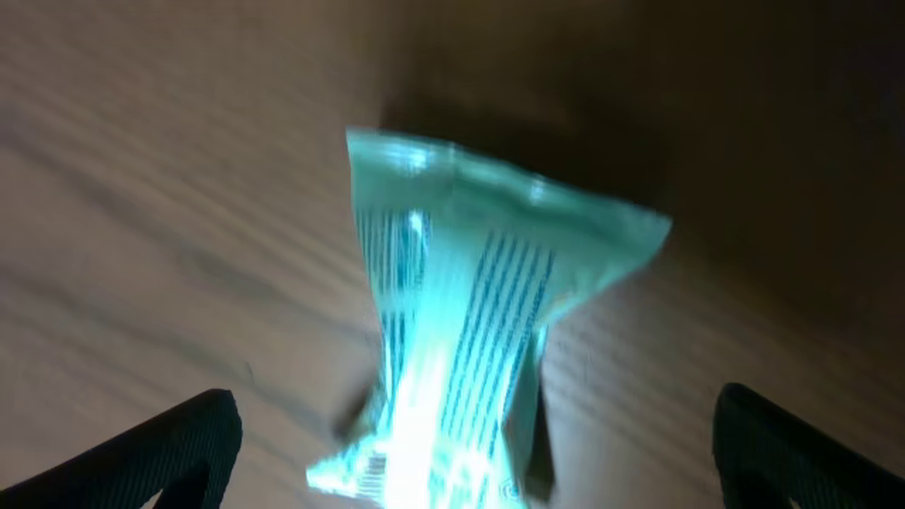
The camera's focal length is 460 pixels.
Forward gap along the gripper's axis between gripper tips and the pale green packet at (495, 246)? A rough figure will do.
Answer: 3 centimetres.
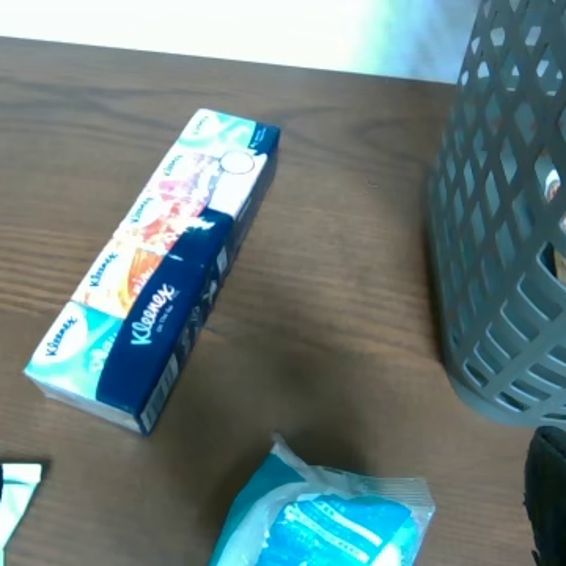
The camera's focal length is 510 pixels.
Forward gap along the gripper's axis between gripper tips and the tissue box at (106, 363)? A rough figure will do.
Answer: 18 centimetres.
